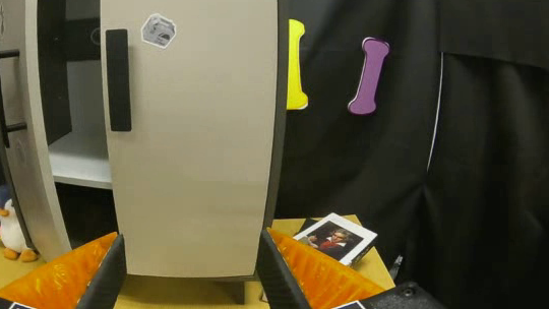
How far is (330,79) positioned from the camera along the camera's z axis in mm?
1009

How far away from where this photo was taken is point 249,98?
42.5cm

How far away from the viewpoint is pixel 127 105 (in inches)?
14.88

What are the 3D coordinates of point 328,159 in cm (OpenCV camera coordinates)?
(20.5, 2.1, 112.7)

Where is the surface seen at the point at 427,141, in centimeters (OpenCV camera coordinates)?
(67.0, -4.2, 116.7)

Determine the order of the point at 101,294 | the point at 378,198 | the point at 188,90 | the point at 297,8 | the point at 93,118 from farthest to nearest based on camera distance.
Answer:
the point at 378,198 → the point at 297,8 → the point at 93,118 → the point at 188,90 → the point at 101,294

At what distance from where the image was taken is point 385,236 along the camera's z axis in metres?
1.310

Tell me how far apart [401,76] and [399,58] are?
7.8 cm

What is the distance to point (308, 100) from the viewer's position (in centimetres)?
101.8

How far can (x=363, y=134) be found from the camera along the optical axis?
111.7cm

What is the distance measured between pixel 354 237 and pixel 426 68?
818 millimetres

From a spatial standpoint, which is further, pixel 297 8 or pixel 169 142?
pixel 297 8

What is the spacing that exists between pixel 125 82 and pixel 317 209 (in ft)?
3.270

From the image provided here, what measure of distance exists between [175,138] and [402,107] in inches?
37.88

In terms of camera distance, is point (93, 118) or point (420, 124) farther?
point (420, 124)

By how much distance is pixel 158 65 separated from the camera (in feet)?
1.241

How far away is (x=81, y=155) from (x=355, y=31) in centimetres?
94.5

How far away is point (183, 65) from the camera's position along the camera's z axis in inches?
15.20

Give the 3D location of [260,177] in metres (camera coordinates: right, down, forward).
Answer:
(-0.020, 0.040, 0.478)

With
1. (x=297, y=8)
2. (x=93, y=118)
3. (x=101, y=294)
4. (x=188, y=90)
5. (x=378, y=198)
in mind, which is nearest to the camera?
(x=101, y=294)

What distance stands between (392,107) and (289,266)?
43.62 inches

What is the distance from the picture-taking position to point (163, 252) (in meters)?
0.506

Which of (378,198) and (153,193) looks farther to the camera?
(378,198)
